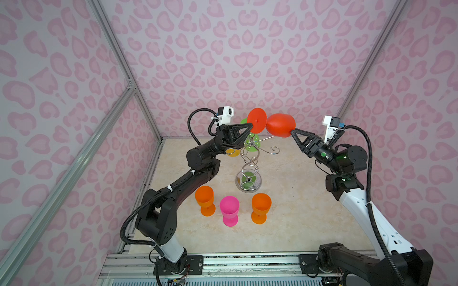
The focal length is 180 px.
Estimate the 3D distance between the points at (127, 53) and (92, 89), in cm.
26.5
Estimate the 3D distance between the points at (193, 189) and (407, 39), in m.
1.000
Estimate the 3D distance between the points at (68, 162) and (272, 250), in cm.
85.6
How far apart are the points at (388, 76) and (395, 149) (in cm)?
33.2
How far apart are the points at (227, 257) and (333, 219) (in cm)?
53.9
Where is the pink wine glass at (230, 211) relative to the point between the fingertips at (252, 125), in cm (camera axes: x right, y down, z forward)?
-7.3, 32.3, 19.0
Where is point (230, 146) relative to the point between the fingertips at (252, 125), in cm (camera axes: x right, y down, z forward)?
-6.8, 6.1, 3.4
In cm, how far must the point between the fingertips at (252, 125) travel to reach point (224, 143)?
10.1
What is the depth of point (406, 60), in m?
0.715
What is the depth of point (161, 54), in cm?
85.6
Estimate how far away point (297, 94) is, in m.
1.028
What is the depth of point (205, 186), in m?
0.796
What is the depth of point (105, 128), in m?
0.720
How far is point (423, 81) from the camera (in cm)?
65.5
